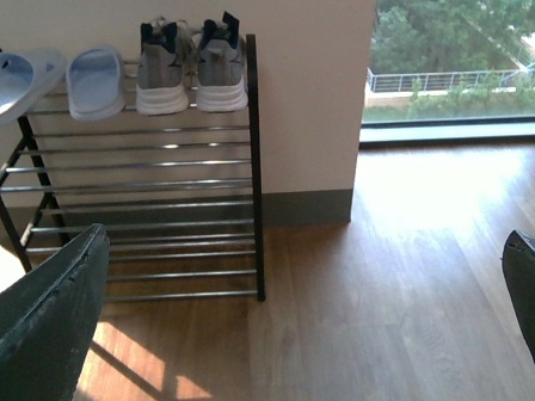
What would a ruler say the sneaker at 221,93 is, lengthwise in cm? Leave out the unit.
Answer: 13.5
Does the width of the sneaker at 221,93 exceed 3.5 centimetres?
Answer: Yes.
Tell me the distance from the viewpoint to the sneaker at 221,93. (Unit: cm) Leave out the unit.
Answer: 73.4
